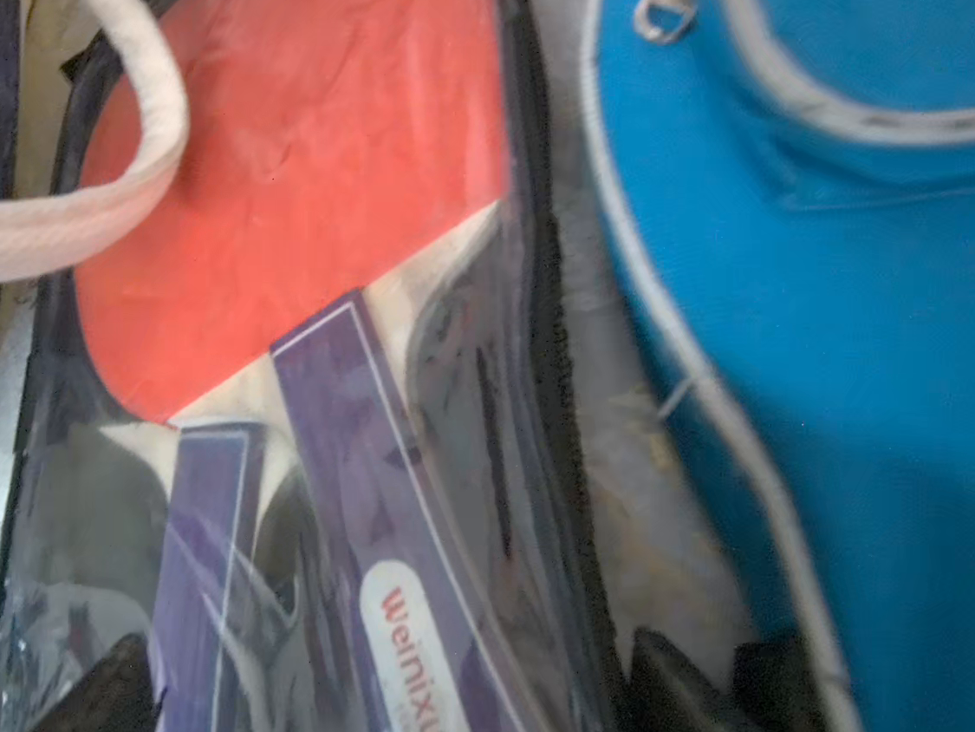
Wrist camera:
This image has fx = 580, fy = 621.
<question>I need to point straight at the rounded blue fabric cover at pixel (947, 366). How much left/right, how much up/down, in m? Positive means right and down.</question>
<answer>(+0.075, -0.049)</answer>
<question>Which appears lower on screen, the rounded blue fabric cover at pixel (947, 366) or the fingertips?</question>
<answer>the fingertips</answer>
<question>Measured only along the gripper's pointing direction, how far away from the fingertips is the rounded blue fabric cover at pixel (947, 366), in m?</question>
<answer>0.009</answer>
